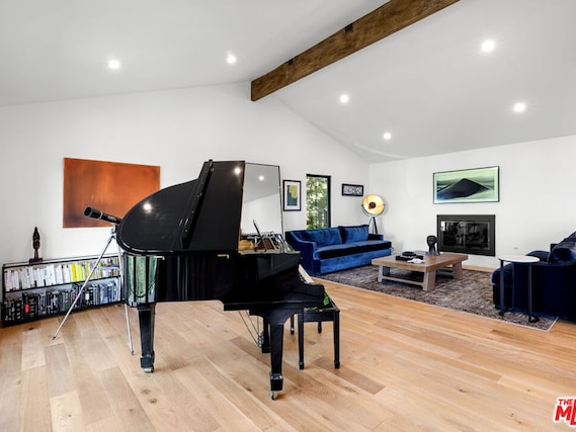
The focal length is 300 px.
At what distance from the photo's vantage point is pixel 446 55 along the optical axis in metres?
4.39

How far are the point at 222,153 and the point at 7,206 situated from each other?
3.11 meters

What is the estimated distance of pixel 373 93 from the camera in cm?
559

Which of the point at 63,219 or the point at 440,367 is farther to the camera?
the point at 63,219

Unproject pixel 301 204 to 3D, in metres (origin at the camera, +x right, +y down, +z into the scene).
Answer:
(0.29, -0.25, 6.76)

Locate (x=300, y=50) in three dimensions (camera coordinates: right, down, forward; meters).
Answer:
(0.18, -2.60, 4.67)

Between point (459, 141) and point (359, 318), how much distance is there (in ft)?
16.0

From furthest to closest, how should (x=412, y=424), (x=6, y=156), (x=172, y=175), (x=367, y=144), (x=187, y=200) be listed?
(x=367, y=144)
(x=172, y=175)
(x=6, y=156)
(x=187, y=200)
(x=412, y=424)

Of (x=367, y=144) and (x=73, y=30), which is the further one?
(x=367, y=144)

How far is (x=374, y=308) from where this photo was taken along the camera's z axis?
152 inches

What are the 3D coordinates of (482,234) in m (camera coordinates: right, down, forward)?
(4.10, 0.38, 6.46)

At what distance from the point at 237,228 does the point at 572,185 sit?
636 cm

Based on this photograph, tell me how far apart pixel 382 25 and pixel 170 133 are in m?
3.42

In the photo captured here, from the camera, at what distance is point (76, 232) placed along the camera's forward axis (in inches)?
156

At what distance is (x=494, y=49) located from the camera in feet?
13.6

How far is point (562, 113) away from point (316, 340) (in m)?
5.54

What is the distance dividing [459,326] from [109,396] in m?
3.33

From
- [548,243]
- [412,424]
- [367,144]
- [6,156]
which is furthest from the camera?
[367,144]

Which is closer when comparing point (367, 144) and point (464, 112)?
point (464, 112)

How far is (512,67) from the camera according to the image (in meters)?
4.36

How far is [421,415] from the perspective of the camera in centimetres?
187

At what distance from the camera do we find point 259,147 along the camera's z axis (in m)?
6.07

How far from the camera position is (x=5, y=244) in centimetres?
346
